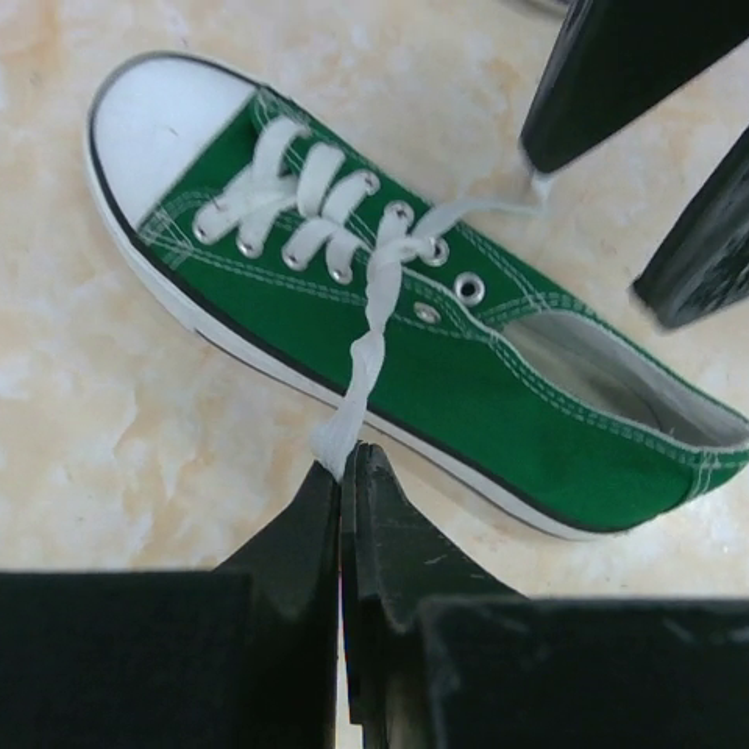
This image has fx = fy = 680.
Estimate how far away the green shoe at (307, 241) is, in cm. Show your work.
Physical size ≈ 24.4 cm
Edge pixels: (116, 72), (630, 526)
Size in pixels = √((630 − 116)² + (526 − 72)²) = 686 px
Distance from the camera = focal length × physical size / size in pixels = 680 × 24.4 / 686 = 24.2 cm
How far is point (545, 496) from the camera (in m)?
0.225
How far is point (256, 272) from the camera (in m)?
0.238
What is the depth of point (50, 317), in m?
0.268
